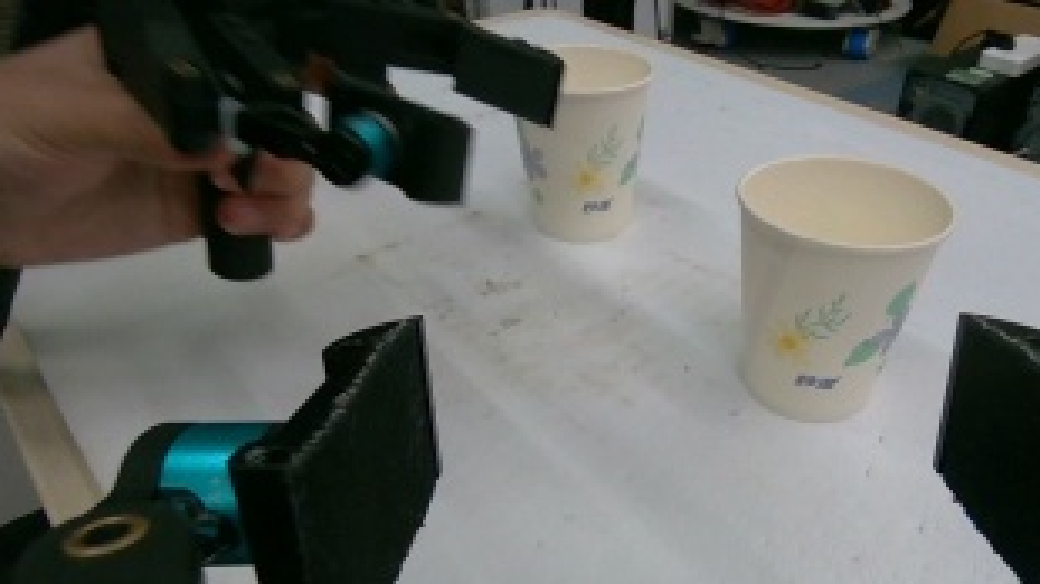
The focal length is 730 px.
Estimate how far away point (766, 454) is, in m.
0.268
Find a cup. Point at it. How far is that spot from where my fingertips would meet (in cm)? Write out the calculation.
Where the fingertips would meet: pixel (688, 444), depth ≈ 11.2 cm
Cup: pixel (847, 223), depth ≈ 27.8 cm
Forward = object depth − fingertip depth = 27.8 − 11.2 = 16.6 cm
Right of the fingertips ≈ 7.4 cm
Down from the fingertips ≈ -7.5 cm
Distance = √(forward² + right² + down²) = √(16.6² + 7.4² + (-7.5)²) = 19.7 cm
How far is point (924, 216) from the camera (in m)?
0.258
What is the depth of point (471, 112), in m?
0.518
